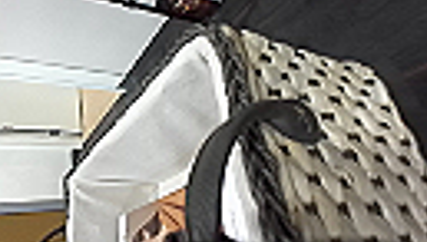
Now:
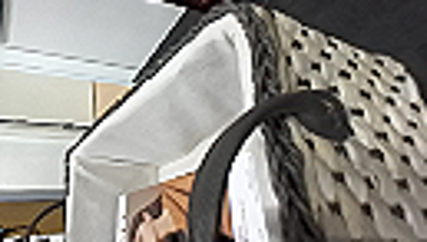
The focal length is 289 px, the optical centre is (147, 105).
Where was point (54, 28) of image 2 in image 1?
[37, 36]
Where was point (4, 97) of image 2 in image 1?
out of view
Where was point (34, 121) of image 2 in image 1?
[20, 127]
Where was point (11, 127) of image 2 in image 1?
out of view
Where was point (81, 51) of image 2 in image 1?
[65, 58]
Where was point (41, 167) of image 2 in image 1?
[28, 175]
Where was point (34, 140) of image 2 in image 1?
[20, 148]
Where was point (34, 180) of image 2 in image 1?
[21, 189]
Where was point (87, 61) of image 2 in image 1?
[72, 68]
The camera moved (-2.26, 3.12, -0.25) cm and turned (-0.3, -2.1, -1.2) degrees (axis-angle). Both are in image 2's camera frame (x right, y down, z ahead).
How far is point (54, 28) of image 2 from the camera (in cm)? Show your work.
Same point in image 1: (37, 36)
Lens distortion: small
Corrected for the turn = (37, 36) rotated by (0.3, 2.1, 1.2) degrees = (50, 33)
Parallax in y = 33 − 28 = 5 px, too small to triangulate
Depth ≈ 168.8 cm
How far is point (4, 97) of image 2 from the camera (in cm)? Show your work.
Same point in image 1: out of view, so can't triangulate
Depth ≈ 263.2 cm
